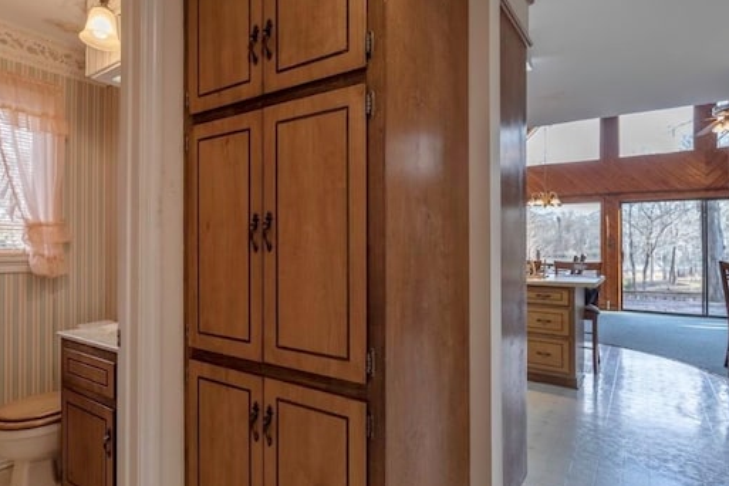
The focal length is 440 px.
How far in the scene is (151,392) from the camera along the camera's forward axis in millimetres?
1397

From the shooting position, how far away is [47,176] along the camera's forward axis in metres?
2.53

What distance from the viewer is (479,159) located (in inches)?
57.3

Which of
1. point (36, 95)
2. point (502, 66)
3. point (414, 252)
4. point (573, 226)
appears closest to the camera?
point (414, 252)

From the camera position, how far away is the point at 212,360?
1394 millimetres

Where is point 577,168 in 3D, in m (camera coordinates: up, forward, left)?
(1.52, 9.24, -4.30)

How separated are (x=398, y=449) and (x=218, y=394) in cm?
61

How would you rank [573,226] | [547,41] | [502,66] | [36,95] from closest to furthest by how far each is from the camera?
[502,66] → [36,95] → [547,41] → [573,226]

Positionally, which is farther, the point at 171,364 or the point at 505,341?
the point at 505,341

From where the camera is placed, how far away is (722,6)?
2673mm

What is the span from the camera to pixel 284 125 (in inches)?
47.5

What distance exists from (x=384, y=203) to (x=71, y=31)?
262 cm

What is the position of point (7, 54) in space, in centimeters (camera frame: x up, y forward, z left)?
(109, 241, 206)

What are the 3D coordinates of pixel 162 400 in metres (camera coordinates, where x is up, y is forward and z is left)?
(-0.52, 1.42, 0.67)

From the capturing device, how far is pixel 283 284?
1203 millimetres

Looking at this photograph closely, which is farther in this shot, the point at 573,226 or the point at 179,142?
the point at 573,226

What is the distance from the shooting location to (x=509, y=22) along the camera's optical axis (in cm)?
203

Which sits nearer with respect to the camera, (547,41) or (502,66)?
(502,66)

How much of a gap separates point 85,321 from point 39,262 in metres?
0.50

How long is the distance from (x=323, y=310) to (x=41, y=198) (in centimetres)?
232

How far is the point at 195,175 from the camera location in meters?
1.43

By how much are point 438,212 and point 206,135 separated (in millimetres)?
778

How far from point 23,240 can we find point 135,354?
5.60 ft
